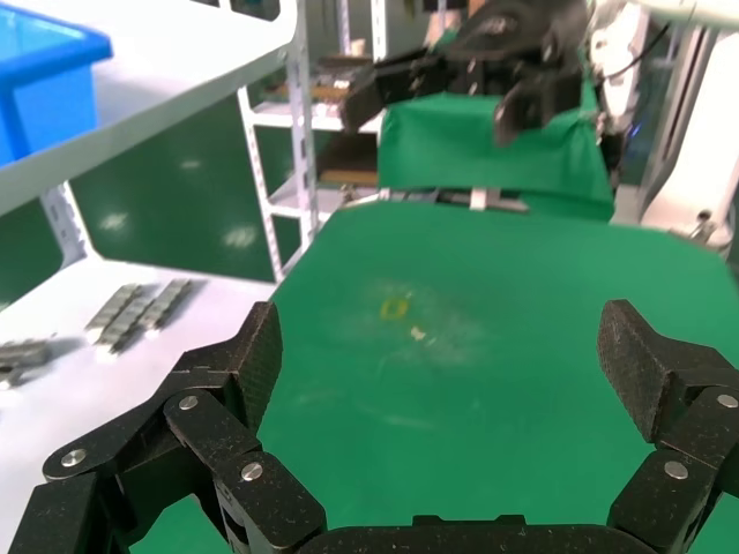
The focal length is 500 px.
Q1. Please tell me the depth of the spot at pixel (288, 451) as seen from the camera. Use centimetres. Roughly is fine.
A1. About 46 cm.

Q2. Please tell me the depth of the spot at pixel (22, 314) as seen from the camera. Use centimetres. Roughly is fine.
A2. About 84 cm.

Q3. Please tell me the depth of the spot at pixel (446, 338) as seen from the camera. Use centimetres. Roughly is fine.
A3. About 57 cm.

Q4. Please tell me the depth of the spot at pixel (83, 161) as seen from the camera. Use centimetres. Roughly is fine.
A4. About 35 cm.

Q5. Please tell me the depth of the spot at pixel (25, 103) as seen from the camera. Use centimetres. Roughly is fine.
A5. About 30 cm.

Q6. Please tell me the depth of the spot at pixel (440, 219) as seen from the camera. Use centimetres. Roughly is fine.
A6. About 79 cm.

